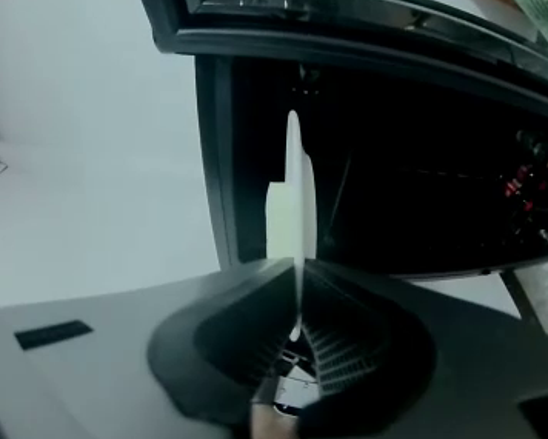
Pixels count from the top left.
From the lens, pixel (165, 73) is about 59.2 centimetres away.
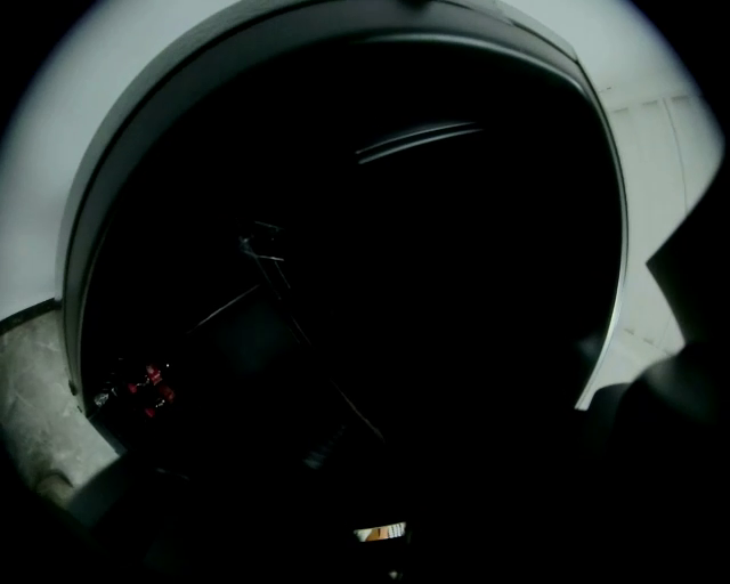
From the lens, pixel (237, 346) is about 34.1 centimetres away.
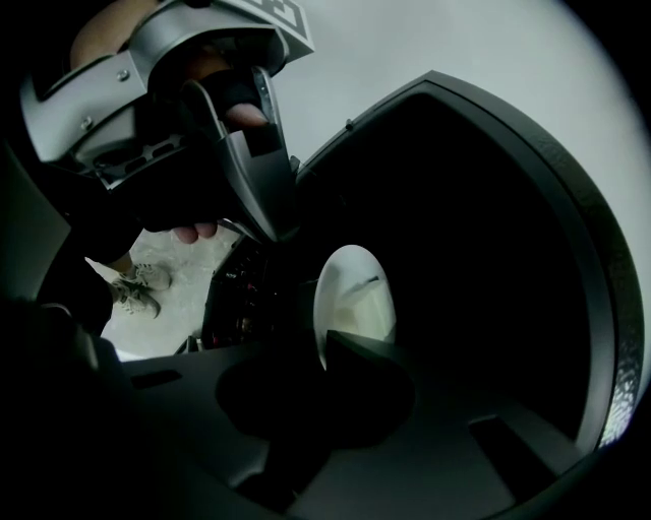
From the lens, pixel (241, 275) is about 55.7 centimetres away.
